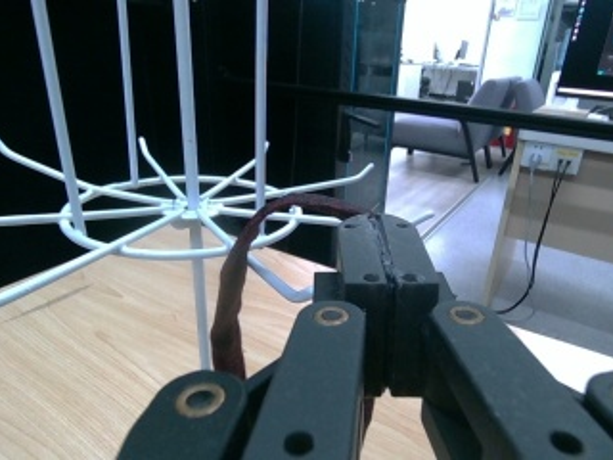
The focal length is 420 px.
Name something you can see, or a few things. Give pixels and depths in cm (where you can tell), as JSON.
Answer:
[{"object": "grey chair", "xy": [437, 135], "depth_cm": 312.8}, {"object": "strap", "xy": [234, 278]}]

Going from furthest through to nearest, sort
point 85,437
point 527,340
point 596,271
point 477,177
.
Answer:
point 477,177 > point 596,271 > point 527,340 > point 85,437

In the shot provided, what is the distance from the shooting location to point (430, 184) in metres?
3.04

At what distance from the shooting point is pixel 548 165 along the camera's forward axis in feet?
4.15

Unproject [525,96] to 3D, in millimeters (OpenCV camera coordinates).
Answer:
(1625, -986, 2947)

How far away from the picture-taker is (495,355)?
6.1 cm

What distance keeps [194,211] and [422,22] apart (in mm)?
4663

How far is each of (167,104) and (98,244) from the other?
1.24 m

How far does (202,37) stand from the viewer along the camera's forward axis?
1.34 m

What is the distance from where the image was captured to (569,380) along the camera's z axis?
366 millimetres

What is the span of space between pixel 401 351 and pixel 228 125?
58.89 inches

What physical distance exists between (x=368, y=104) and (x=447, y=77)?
3442 millimetres

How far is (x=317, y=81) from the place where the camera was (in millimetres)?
1453

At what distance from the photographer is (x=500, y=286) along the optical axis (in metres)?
1.68

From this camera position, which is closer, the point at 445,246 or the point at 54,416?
the point at 54,416

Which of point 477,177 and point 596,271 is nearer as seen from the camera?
point 596,271

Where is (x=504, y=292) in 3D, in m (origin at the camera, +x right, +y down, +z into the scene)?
(0.844, 0.265, 1.704)

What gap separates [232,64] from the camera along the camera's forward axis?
1.45 m
